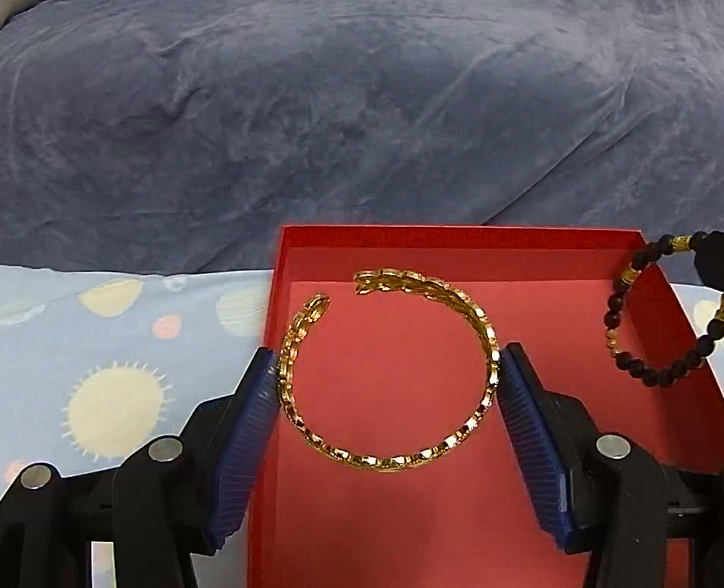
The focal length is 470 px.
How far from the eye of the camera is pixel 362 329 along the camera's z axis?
0.929 feet

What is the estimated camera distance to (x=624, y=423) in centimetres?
24.2

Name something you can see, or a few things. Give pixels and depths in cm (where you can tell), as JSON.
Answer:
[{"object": "dark bead bracelet", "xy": [661, 376]}, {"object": "red box", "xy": [389, 579], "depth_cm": 19.3}, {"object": "light blue cloth", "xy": [102, 399], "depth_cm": 23.9}, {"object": "blue blanket", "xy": [375, 35], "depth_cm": 60.0}, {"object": "gold open cuff bracelet", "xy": [389, 462]}]

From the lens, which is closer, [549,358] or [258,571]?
[258,571]

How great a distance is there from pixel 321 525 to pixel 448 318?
14.8 centimetres

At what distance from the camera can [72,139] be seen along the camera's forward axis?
2.069 ft

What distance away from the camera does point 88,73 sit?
0.578 meters

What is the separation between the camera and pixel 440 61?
0.597 m

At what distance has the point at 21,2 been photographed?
0.628m

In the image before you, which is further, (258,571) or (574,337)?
(574,337)

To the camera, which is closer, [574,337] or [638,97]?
[574,337]

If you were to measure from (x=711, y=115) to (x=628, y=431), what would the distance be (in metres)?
0.717

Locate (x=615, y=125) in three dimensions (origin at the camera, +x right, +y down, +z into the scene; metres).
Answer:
(0.405, -0.263, 0.635)

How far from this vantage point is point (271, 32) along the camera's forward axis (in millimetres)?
596

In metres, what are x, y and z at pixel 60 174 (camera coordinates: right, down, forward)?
(-0.523, -0.188, 0.667)

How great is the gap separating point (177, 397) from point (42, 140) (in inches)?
25.72

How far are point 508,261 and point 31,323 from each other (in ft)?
1.068

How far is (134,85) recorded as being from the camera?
0.592 meters
